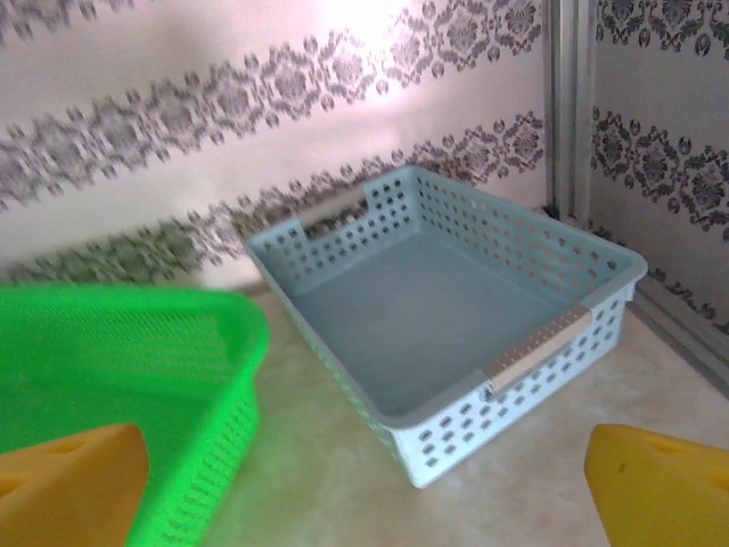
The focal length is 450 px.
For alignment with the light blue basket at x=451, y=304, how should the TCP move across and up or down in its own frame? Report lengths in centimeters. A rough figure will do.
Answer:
It's 8 cm right and 13 cm down in the gripper's frame.
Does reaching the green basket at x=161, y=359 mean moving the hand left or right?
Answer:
The answer is left.
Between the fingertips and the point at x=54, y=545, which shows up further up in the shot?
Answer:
In the shot, the fingertips appear further up.
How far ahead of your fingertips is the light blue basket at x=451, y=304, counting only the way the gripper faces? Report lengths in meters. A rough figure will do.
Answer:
That'd be 0.30 m.
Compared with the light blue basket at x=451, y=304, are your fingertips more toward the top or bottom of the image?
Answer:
The fingertips are closer to the bottom edge than the light blue basket at x=451, y=304.
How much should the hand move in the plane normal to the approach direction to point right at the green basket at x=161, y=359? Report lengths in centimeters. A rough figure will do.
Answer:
Aligning the claw with the green basket at x=161, y=359 in the gripper's frame takes 19 cm left and 18 cm down.
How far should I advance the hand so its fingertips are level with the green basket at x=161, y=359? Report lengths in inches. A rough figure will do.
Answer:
About 11 in.
